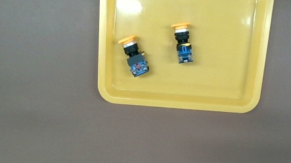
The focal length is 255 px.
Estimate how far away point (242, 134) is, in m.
0.563
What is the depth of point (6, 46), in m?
0.532
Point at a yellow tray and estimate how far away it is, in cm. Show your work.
Pixel: (110, 36)
Opposite edges: (99, 33), (266, 47)
Span in pixels = √((266 − 99)² + (47 − 33)²) = 168 px
Actual span ≈ 33.4 cm
Distance from the camera = focal length × actual span / span in pixels = 255 × 33.4 / 168 = 50.7 cm
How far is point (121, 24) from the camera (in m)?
0.521
